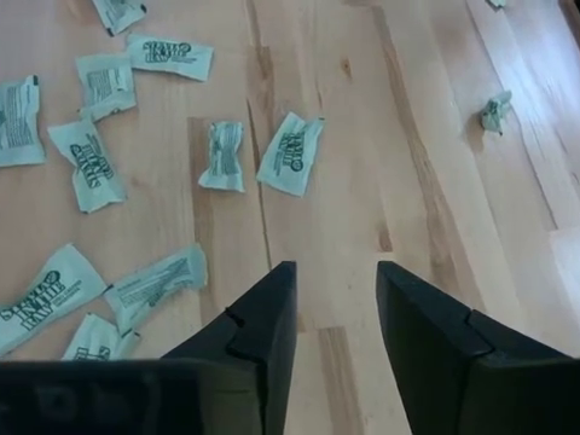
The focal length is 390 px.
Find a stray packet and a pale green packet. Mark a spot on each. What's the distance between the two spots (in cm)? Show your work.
Stray packet: at (290, 155), depth ≈ 27.5 cm
Pale green packet: at (67, 284), depth ≈ 22.1 cm
Difference in the image plane ≈ 14.9 cm
Depth difference = 27.5 − 22.1 = 5.4 cm
Straight-line distance = √(difference in the image plane² + depth difference²) = √(14.9² + 5.4²) = 15.8 cm
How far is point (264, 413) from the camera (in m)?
0.064
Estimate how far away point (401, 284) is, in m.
0.089
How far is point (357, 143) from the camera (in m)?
0.296
